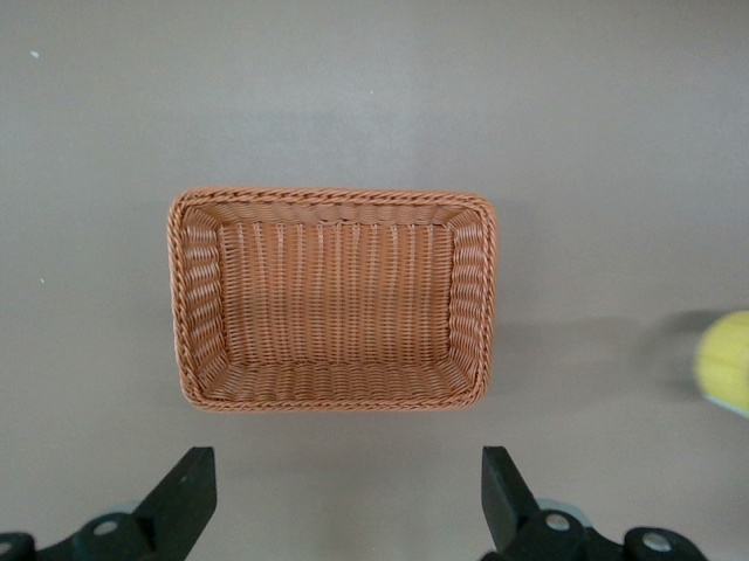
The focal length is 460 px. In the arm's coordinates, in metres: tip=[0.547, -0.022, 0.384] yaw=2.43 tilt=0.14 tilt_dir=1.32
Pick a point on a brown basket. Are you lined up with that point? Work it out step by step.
Brown basket: pixel (321, 298)
Where the gripper would land: (349, 271)
Error right in the picture: about -0.035 m
Error up in the picture: about -0.033 m
Picture right, in the arm's axes = (cos(yaw), sin(yaw)) = (cos(2.43), sin(2.43)) = (-0.757, 0.653)
Picture up, in the arm's axes = (-sin(yaw), cos(yaw)) = (-0.653, -0.757)
Move = error right * picture right + error up * picture up = -0.035 * (-0.757, 0.653) + (-0.033) * (-0.653, -0.757) = (0.048, 0.002) m
Goal = tip + move = (0.547, -0.022) + (0.048, 0.002) = (0.595, -0.020) m
Length of the move = sqrt(0.048^2 + 0.002^2) = 0.048 m
Lined up (within 0.02 m)? 0.048 >= 0.02, so no
